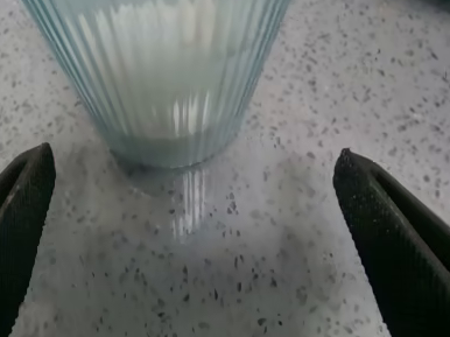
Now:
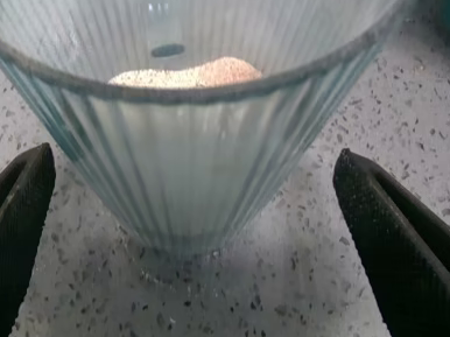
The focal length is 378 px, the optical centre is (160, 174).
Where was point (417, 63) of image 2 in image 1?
[381, 0]
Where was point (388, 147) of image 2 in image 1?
[352, 74]
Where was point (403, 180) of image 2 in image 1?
[365, 102]
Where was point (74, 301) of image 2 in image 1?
[70, 213]
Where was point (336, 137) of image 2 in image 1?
[305, 67]
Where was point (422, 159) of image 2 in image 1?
[382, 84]
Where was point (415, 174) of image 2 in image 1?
[375, 97]
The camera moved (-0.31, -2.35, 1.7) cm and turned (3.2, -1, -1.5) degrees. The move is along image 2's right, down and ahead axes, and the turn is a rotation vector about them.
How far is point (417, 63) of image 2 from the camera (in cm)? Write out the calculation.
Match in image 1: (381, 0)
Lens distortion: small
Corrected for the turn = (381, 0) rotated by (-3.2, 1, 1.5) degrees = (389, 29)
Disparity in y = 29 - 63 = -34 px
Pixels from centre = 29 - 174 = -145 px
Depth = (focal length * move down - pixels from centre * move ahead) / disparity = (378 * (-2.35) - (-145) * 1.7) / (-34) = (-888.3 - (-246.5)) / (-34) = -641.8 / (-34) = 18.9 cm
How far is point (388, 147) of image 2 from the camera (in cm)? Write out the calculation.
Match in image 1: (352, 74)
Lens distortion: small
Corrected for the turn = (352, 74) rotated by (-3.2, 1, 1.5) degrees = (360, 101)
Disparity in y = 101 - 147 = -46 px
Pixels from centre = 101 - 174 = -73 px
Depth = (focal length * move down - pixels from centre * move ahead) / disparity = (378 * (-2.35) - (-73) * 1.7) / (-46) = (-888.3 - (-124.1)) / (-46) = -764.2 / (-46) = 16.6 cm
